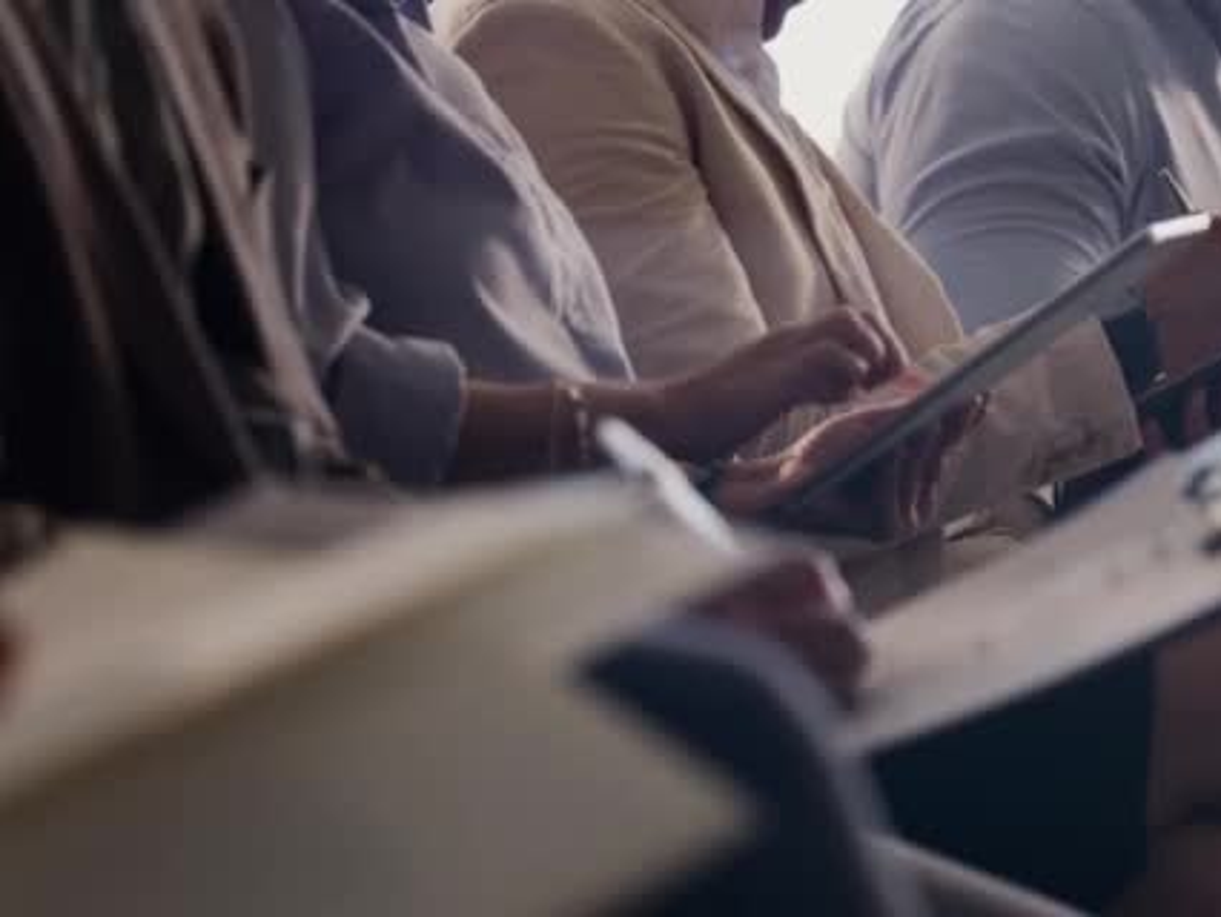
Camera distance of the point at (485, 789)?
Roughly 1.73m.
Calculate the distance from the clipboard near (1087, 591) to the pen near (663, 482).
About 0.21m apart.
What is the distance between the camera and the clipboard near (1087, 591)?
2.18m.
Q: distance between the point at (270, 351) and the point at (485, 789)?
approx 0.83m
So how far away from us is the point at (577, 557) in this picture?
Roughly 1.73m.
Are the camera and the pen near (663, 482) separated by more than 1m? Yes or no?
yes
